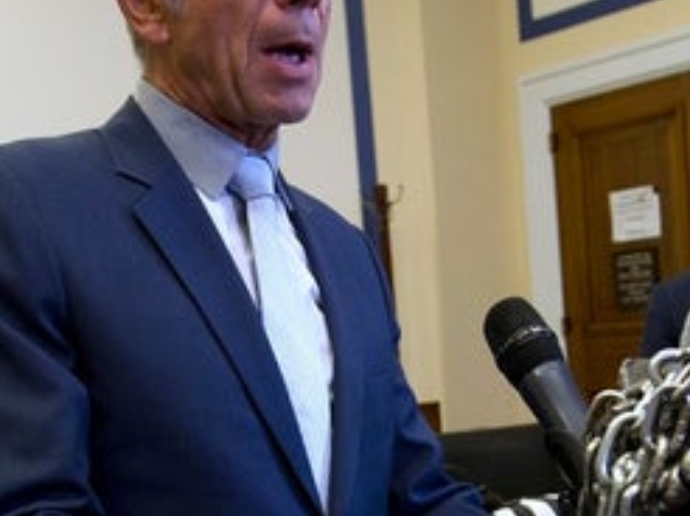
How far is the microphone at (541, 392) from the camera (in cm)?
98.1
